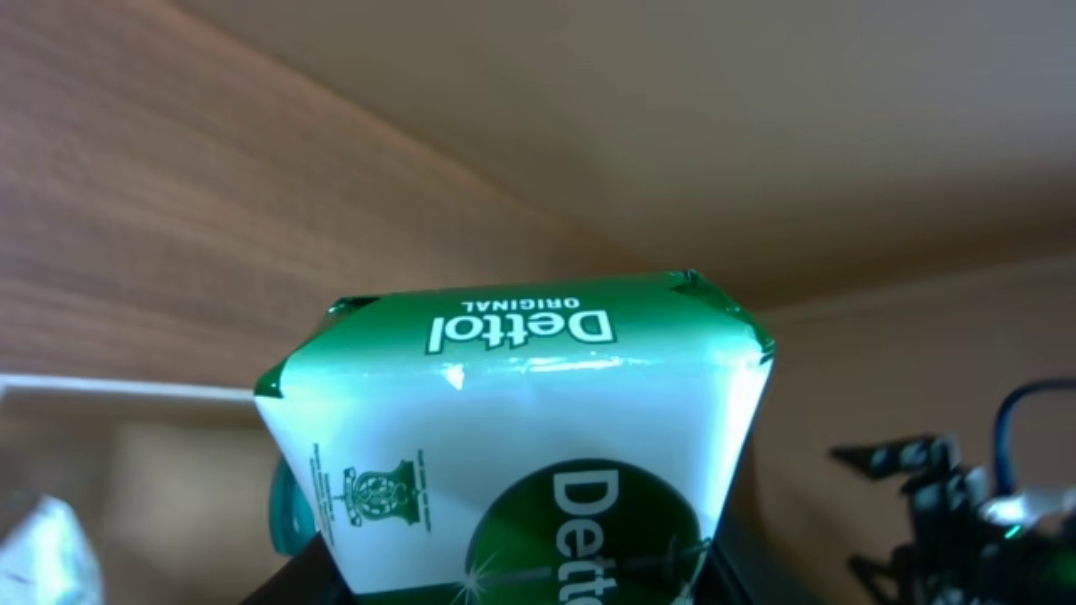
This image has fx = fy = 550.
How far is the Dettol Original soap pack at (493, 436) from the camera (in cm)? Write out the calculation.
Physical size ≈ 5.2 cm
Edges: (274, 436), (747, 436)
Apparent size = 747 − 274 = 473 px
Depth = focal length × physical size ÷ apparent size = 550 × 5.2 ÷ 473 = 6.0 cm
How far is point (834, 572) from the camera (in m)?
0.722
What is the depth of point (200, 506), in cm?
32.5
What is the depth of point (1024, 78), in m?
0.440
